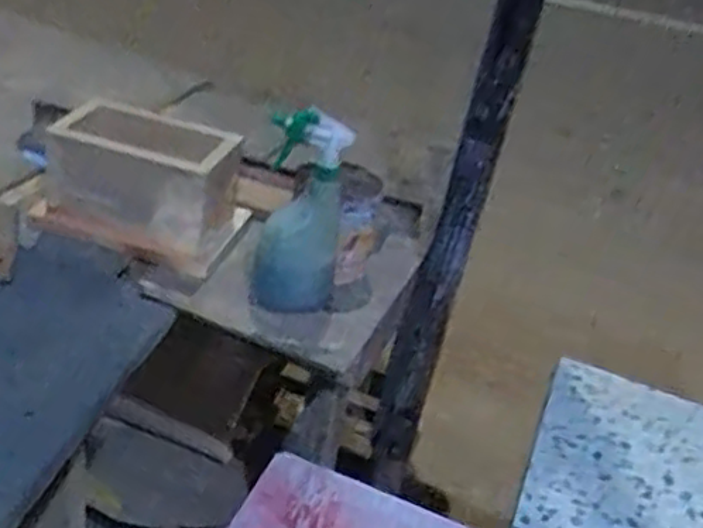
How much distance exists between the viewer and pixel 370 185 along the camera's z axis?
1319 millimetres

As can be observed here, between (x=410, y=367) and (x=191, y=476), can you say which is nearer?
(x=410, y=367)

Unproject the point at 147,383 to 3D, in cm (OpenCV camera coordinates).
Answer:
(-48.6, 28.4, 199.5)

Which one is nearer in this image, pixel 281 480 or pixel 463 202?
pixel 281 480

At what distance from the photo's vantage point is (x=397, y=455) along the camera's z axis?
150.0cm

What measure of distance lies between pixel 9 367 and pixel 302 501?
1.015ft

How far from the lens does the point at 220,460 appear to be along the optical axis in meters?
1.844

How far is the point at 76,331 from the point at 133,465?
103.4 centimetres

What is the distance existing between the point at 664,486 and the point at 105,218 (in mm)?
813

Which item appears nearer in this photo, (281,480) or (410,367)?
(281,480)

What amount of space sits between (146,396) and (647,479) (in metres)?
1.354

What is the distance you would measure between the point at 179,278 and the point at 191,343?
2.750ft

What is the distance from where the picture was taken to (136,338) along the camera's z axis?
835mm

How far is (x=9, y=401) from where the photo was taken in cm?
72.6

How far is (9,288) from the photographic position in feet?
2.819

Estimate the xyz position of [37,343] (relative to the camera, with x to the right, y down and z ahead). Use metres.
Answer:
(-0.303, 0.077, 0.799)

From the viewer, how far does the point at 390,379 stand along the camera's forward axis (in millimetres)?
1503

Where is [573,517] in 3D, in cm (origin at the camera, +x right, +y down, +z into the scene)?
(20.3, 23.4, 80.6)

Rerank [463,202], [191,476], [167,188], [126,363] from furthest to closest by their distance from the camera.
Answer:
[191,476]
[463,202]
[167,188]
[126,363]

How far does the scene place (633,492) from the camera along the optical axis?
0.854 m

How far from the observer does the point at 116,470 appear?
174.9 centimetres

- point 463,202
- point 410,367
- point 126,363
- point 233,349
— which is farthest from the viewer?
point 233,349

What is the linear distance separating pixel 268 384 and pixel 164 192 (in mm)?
1005
